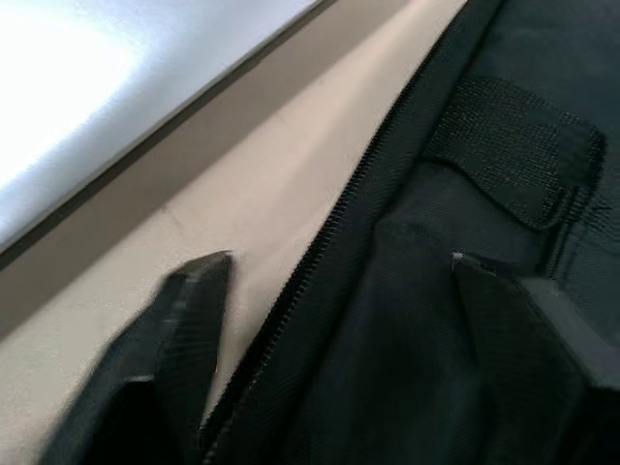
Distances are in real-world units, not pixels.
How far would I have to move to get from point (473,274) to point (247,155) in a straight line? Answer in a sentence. Point (473,274) and point (247,155) sit about 2.8 inches from each other.
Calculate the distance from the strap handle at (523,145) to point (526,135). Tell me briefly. Straight-line distance, the strap handle at (523,145) to point (526,135): 0.2 inches.
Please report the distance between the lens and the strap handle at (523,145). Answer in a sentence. From the viewpoint of this photo, the strap handle at (523,145) is 4.9 inches away.
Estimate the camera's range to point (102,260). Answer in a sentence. The estimated depth of point (102,260) from the camera is 4.1 inches.
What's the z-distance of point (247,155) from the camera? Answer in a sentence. The range from the camera to point (247,155) is 4.6 inches.
